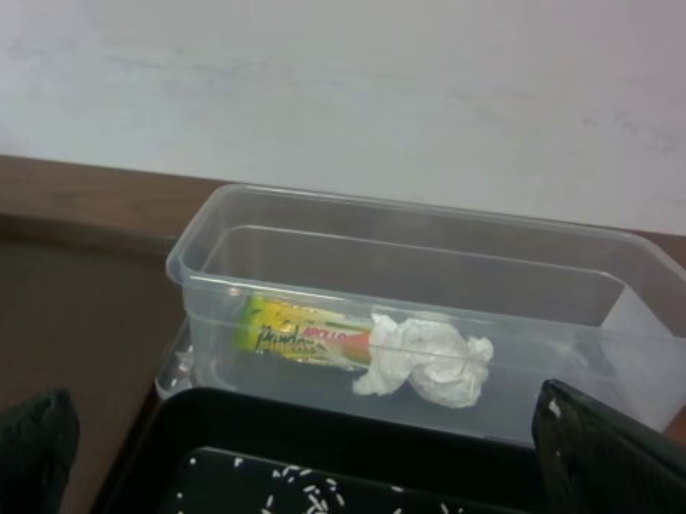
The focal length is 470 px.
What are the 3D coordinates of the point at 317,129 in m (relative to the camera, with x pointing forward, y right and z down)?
(0.579, -0.032, -0.160)

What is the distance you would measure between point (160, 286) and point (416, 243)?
0.218m

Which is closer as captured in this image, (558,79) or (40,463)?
(40,463)

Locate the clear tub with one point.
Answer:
(458, 271)

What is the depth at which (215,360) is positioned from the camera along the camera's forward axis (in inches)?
11.14

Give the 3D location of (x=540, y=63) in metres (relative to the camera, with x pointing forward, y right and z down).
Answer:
(0.542, 0.221, -0.218)

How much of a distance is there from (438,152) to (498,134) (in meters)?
0.072

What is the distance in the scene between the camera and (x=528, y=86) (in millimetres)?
554

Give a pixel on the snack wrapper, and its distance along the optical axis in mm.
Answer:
(306, 340), 267 mm

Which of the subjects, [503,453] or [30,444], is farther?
[503,453]

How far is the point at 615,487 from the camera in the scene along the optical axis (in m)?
0.073

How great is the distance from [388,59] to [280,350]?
0.400 meters

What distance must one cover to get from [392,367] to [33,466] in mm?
214

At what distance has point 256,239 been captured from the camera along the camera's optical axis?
35.8 cm

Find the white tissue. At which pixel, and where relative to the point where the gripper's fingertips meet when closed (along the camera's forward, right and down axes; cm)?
(420,364), offset (17.7, 5.4, 2.7)

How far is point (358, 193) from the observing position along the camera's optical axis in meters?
0.619

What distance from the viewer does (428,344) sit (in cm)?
26.3

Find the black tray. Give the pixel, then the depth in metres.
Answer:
(415,456), 0.258 metres

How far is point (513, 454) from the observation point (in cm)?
25.2

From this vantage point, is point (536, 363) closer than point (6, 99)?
Yes

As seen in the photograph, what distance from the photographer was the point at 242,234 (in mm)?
350
